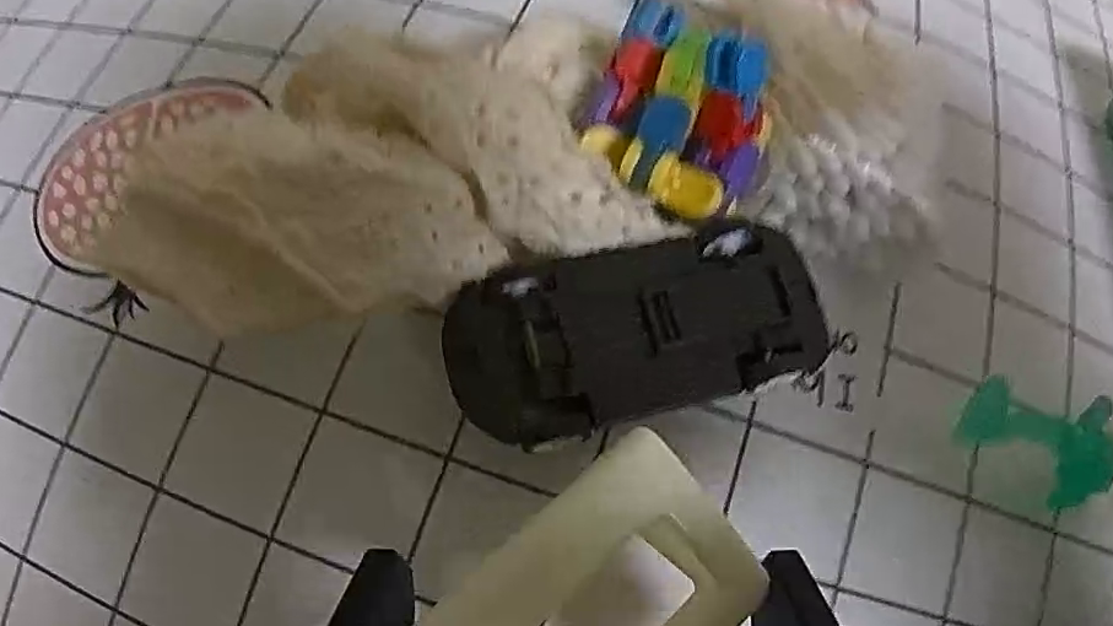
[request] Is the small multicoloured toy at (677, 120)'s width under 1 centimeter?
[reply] nope
